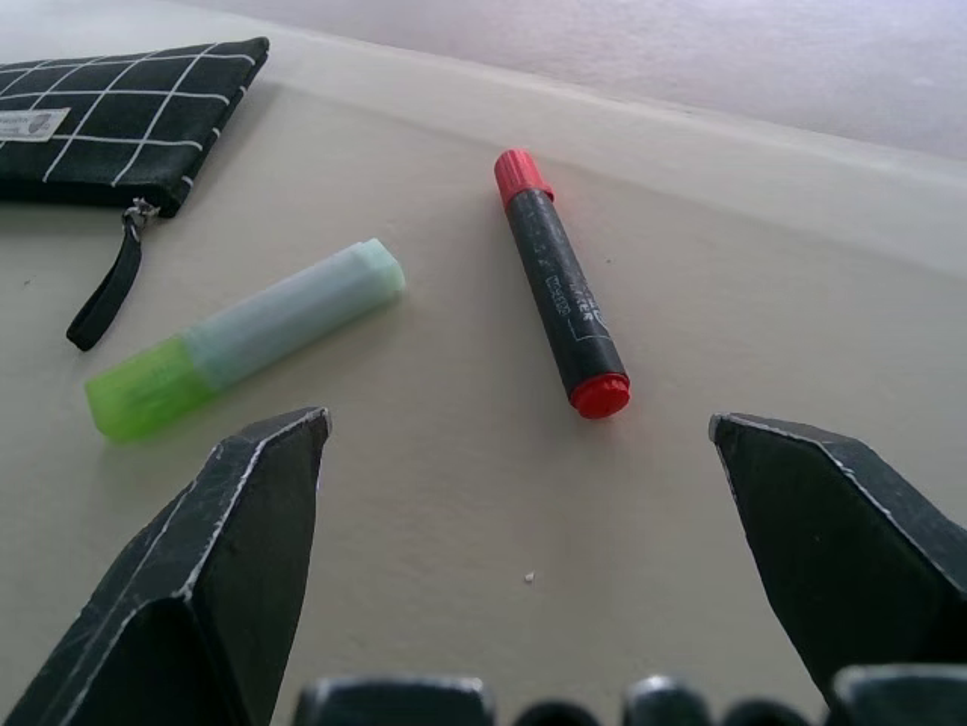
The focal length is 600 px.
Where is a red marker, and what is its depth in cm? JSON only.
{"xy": [596, 381], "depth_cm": 16.2}
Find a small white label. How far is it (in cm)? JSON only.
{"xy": [38, 124], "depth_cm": 28.4}
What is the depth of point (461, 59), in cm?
29.1
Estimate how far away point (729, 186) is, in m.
0.214
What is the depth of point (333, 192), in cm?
24.5
